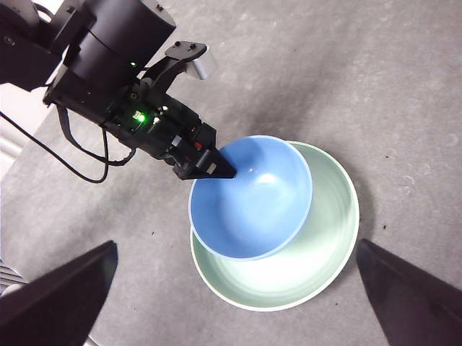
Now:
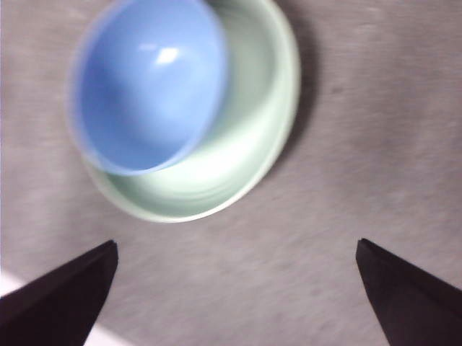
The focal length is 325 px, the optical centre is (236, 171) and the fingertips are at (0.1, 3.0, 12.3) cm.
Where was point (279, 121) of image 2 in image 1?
[347, 244]
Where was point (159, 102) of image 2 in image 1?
[253, 212]
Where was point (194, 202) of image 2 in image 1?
[266, 299]
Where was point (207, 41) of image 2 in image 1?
[297, 177]
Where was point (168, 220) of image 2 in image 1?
[242, 306]
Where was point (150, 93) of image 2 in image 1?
[247, 204]
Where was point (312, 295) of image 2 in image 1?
out of view
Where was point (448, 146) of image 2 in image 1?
out of view
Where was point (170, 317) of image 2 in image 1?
out of view
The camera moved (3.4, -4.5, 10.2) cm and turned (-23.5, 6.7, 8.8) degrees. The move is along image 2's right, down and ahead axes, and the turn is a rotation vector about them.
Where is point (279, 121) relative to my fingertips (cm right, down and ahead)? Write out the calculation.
In image 1: (347, 244)
Lens distortion: small
Corrected for the turn = (347, 244) rotated by (23.5, -6.7, -8.8) degrees = (305, 94)
Disparity in y = 94 − 121 = -27 px
Pixels from centre = 94 − 171 = -77 px
Depth = (focal length × move down − pixels from centre × move ahead) / disparity = (325 × (-4.5) − (-77) × 10.2) / (-27) = (-1462.5 − (-785.4)) / (-27) = -677.1 / (-27) = 25.1 cm
Right of the camera = (x − centre x) × depth / focal length = (279 − 236) × 25.1 / 325 = 3.3 cm
Down from the camera = (y − centre y) × depth / focal length = (121 − 171) × 25.1 / 325 = -3.9 cm
Offset = (right, down, depth) − fingertips = (3.3, -3.9, 25.1) − (0.1, 3.0, 12.3) = (3.2, -6.9, 12.8) cm
Is that point where the fingertips would close? no
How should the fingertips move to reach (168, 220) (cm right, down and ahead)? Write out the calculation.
In image 1: (242, 306)
Lens distortion: small
Corrected for the turn = (242, 306) rotated by (23.5, -6.7, -8.8) degrees = (214, 167)
Disparity in y = 167 − 220 = -53 px
Pixels from centre = 167 − 171 = -4 px
Depth = (focal length × move down − pixels from centre × move ahead) / disparity = (325 × (-4.5) − (-4) × 10.2) / (-53) = (-1462.5 − (-40.8)) / (-53) = -1421.7 / (-53) = 26.8 cm
Right of the camera = (x − centre x) × depth / focal length = (168 − 236) × 26.8 / 325 = -5.6 cm
Down from the camera = (y − centre y) × depth / focal length = (220 − 171) × 26.8 / 325 = 4.0 cm
Offset = (right, down, depth) − fingertips = (-5.6, 4.0, 26.8) − (0.1, 3.0, 12.3) = (-5.7, 1.0, 14.5) cm
Is that point where the fingertips would close? no
